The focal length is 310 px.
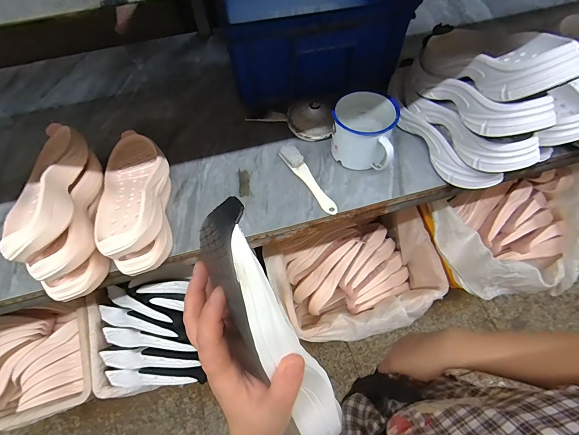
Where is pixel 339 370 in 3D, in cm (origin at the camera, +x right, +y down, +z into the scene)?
(20.4, 61.9, 127.1)

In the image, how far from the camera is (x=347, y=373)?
1261mm

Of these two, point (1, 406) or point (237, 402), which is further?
point (1, 406)

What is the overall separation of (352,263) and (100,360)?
2.493 feet

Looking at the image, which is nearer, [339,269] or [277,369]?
[277,369]

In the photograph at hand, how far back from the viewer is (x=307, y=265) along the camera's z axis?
1.029m

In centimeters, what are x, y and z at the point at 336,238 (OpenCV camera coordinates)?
(16.1, 7.3, 107.3)

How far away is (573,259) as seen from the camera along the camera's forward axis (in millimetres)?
858

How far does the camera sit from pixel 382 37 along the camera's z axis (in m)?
0.581

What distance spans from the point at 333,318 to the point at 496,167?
559 mm

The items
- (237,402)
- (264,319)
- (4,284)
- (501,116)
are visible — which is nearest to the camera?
(264,319)

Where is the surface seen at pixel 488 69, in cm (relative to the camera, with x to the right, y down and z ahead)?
(26.7, -19.8, 42.2)

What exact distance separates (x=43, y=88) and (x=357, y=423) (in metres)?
0.930

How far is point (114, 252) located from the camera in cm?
41.0

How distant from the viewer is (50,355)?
956mm

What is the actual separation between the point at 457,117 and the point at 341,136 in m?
0.182

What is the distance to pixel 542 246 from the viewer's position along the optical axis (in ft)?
3.060

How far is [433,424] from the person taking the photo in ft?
0.861

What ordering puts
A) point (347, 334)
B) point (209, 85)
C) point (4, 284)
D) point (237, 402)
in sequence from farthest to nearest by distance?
point (347, 334) → point (209, 85) → point (4, 284) → point (237, 402)

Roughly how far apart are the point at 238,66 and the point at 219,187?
0.227m

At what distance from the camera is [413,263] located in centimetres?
103.6

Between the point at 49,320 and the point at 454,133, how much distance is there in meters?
1.236

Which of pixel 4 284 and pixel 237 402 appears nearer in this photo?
pixel 237 402
